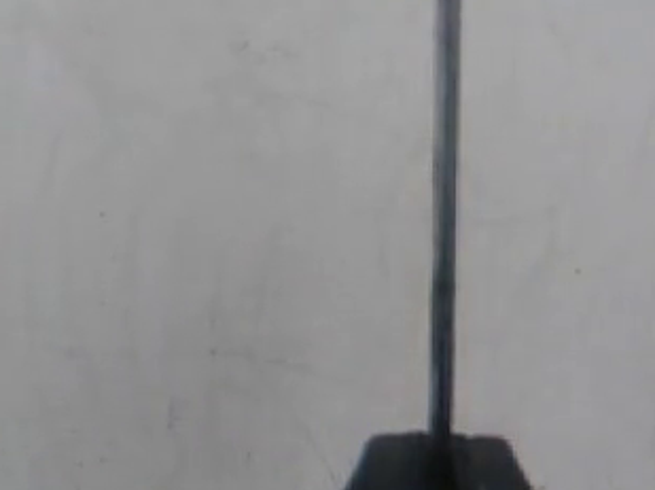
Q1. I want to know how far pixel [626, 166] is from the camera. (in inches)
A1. around 8.7 in

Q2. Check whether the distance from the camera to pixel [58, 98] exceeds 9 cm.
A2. yep

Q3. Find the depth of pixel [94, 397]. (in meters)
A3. around 0.229 m

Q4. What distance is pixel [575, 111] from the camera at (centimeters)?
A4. around 21.8 cm

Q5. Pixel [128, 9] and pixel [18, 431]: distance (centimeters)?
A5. around 9.2 cm

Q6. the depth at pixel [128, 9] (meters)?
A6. around 0.214 m

